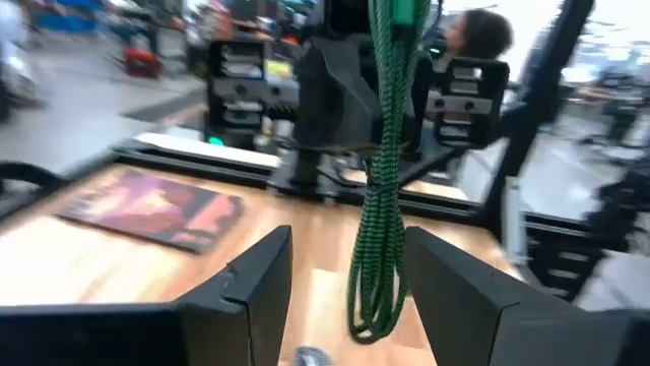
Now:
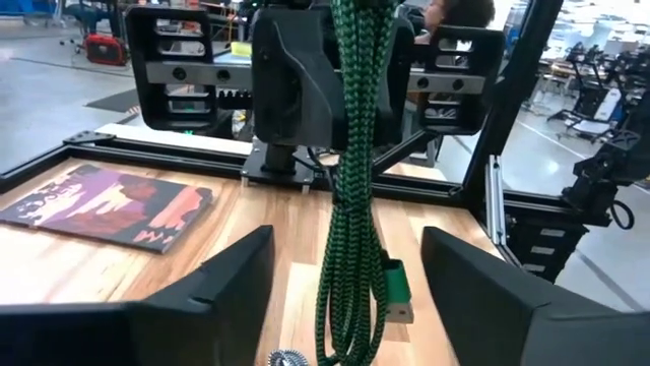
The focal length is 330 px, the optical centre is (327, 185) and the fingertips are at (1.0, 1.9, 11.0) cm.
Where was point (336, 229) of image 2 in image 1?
[369, 208]
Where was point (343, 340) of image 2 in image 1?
[370, 308]
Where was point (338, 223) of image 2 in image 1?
[371, 203]
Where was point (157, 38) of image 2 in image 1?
[223, 60]
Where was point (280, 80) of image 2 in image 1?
[323, 96]
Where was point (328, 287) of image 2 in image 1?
[359, 262]
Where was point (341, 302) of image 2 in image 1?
[370, 276]
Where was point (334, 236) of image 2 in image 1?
[367, 214]
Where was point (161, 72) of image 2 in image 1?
[226, 88]
